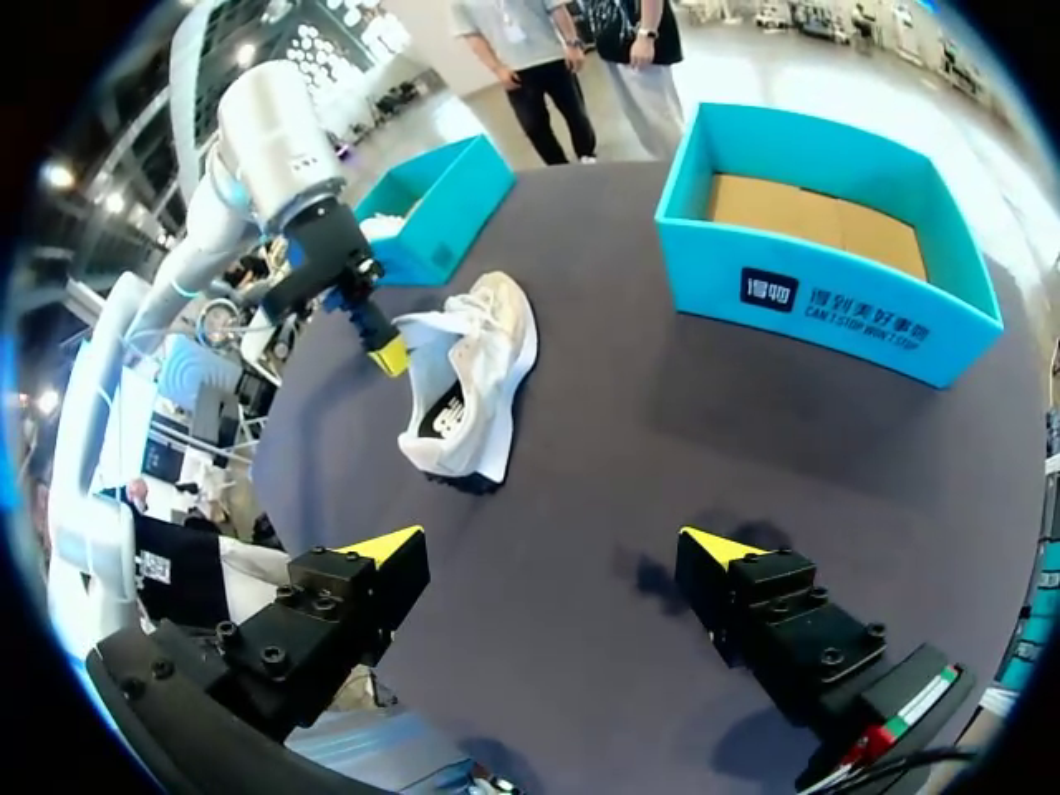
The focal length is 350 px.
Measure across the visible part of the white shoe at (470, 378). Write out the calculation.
Actual size ≈ 13.5 cm
Endpoints: (411, 380), (524, 377)
Size in pixels = sqrt((524 - 411)^2 + (380 - 377)^2) = 113 px
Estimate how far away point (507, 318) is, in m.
0.410
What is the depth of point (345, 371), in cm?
64.0
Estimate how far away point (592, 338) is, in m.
0.417
